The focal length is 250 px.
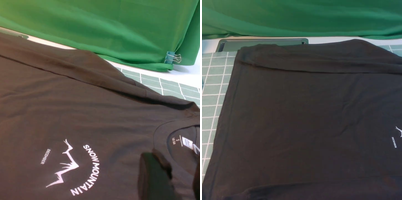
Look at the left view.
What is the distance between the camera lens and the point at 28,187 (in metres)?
0.290

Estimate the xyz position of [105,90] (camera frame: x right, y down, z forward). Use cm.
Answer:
(1.2, -2.1, 54.5)

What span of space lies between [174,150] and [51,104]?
0.224 metres

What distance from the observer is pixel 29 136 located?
36.5 centimetres

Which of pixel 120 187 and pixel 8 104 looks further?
pixel 8 104

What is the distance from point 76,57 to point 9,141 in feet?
1.098

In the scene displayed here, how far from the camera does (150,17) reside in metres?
0.657

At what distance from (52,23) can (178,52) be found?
362mm

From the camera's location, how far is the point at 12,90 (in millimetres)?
459

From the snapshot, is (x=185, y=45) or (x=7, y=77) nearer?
(x=7, y=77)

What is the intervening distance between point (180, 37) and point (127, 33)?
13.8cm

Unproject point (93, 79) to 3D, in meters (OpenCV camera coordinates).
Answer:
(-0.015, -0.046, 0.564)

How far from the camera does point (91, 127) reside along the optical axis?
0.421 meters

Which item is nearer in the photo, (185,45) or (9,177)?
(9,177)

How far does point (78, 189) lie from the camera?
30.6 centimetres

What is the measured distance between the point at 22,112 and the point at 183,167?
26.5 centimetres

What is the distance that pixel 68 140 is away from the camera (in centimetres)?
37.8

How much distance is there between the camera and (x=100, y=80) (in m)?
0.561

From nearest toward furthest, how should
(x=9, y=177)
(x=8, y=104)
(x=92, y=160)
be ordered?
(x=9, y=177)
(x=92, y=160)
(x=8, y=104)

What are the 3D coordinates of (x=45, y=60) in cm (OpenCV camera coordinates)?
(-12.9, -9.3, 58.7)

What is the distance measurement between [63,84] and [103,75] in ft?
0.320

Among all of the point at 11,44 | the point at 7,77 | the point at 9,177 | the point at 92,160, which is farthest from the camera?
the point at 11,44

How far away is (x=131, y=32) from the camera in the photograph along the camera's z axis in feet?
2.239
